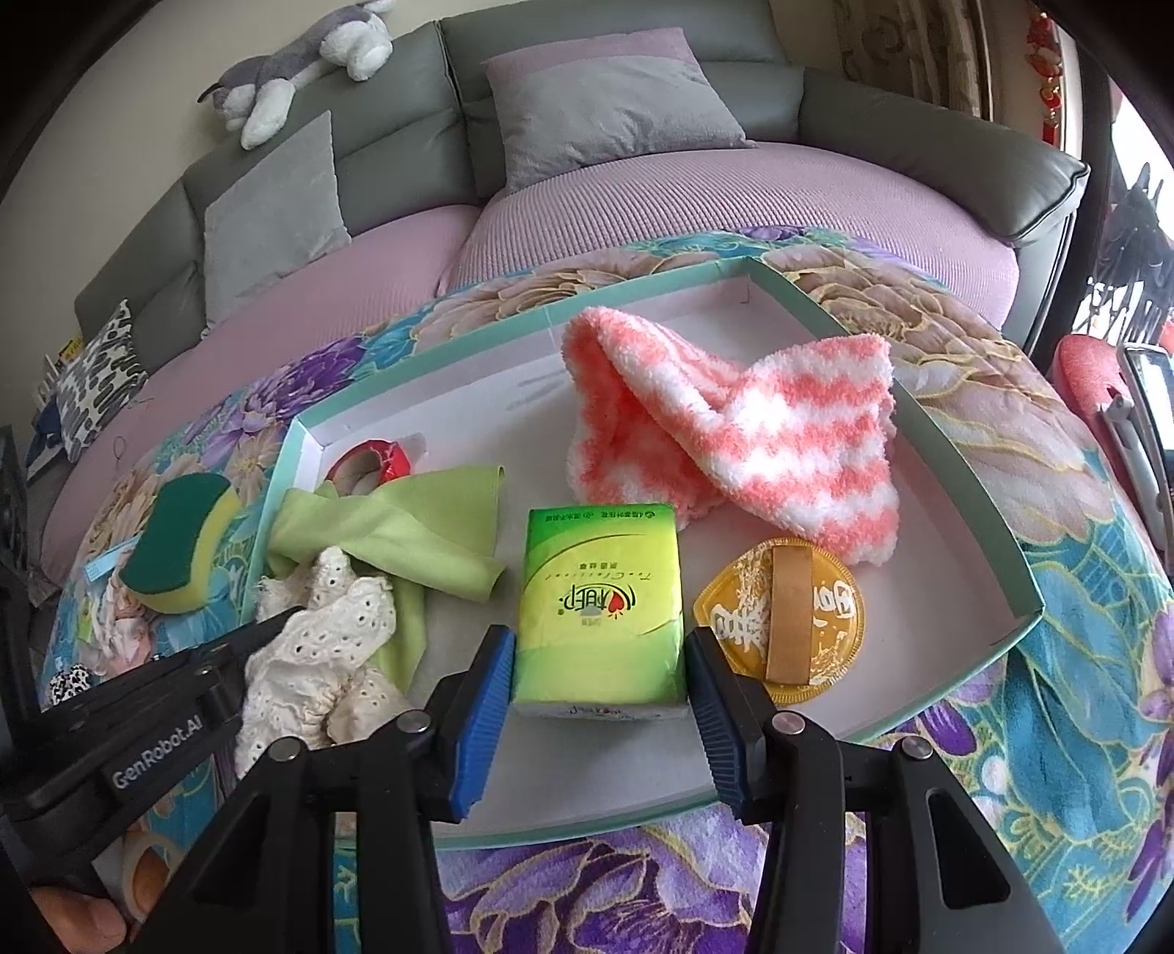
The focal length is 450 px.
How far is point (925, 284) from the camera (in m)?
0.227
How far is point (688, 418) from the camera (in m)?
0.128
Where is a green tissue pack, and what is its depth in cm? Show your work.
Location: (602, 595)
Endpoints: (519, 615), (681, 609)
Apparent span = √((681 − 519)² + (615 − 609)²) = 162 px
Actual span ≈ 4.6 cm
Distance from the camera = focal length × actual span ÷ apparent span = 450 × 4.6 ÷ 162 = 12.8 cm
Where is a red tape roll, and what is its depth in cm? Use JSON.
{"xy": [375, 459], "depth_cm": 21.2}
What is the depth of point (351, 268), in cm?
50.7
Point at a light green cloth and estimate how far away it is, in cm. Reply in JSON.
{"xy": [397, 529], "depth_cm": 15.4}
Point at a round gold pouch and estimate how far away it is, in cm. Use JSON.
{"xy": [786, 624], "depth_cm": 11.8}
